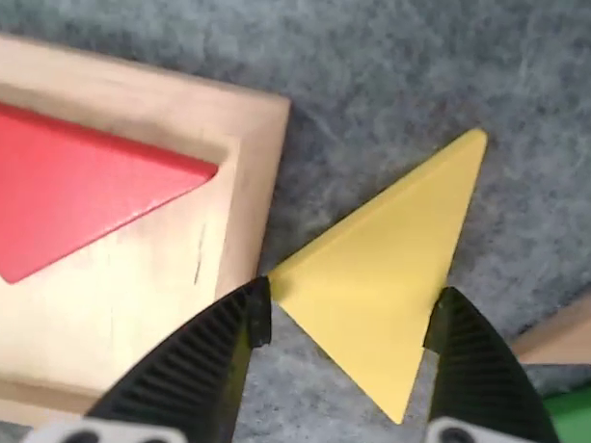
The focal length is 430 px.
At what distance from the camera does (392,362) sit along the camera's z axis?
0.428ft

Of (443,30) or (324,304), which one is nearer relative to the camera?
(443,30)

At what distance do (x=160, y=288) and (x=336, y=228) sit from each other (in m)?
0.058

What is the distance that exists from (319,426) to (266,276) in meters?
0.066

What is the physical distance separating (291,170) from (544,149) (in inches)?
2.57

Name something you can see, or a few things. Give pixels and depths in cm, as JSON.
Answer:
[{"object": "yellow triangle", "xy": [383, 282], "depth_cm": 11.9}]

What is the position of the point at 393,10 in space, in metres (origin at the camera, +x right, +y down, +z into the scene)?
(0.023, -0.049, 0.101)

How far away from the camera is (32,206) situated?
0.388ft

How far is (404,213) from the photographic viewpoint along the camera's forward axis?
111mm

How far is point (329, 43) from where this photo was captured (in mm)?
104

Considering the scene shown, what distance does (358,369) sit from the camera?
132mm

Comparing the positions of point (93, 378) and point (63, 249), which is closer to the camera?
point (63, 249)

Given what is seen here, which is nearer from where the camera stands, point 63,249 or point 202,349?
point 202,349

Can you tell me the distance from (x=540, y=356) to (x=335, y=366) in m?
0.061

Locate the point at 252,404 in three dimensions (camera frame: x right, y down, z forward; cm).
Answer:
(-1.5, 6.3, 14.9)

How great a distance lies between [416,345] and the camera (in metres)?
0.128

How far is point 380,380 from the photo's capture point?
13.4 centimetres

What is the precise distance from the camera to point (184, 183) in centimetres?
11.2
